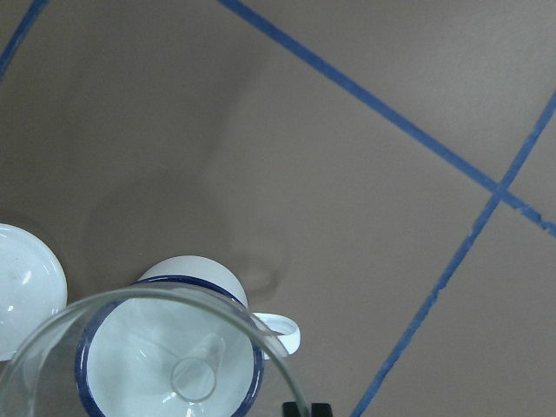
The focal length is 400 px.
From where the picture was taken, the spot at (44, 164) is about 31 centimetres away.
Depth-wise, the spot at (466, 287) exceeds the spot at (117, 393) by 14 centimetres.
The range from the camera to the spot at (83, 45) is 31 centimetres.
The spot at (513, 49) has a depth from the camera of 35 centimetres.
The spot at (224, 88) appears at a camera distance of 32 centimetres.
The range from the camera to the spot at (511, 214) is 36 centimetres.
